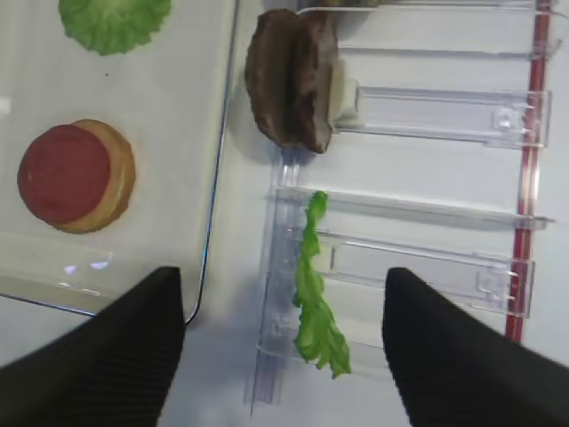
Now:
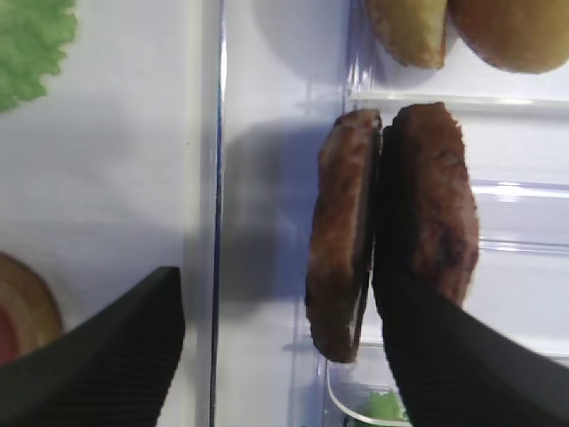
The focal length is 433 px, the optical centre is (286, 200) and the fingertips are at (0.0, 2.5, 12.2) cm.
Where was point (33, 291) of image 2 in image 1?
[124, 145]
